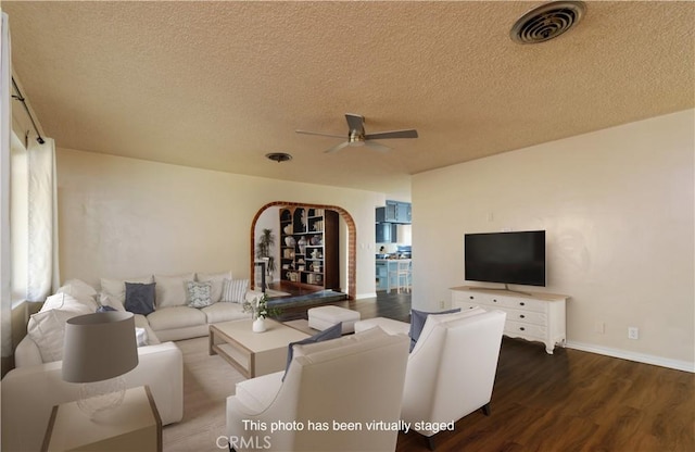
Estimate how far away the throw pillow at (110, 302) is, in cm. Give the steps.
Opposite edges: (98, 299), (124, 305)
Physical size ≈ 28.8 cm
Size in the image = √((124 - 98)² + (305 - 299)²) = 27 px
Focal length ≈ 330 px
Depth = focal length · physical size / size in the image = 330 · 28.8 / 27 = 352.0 cm
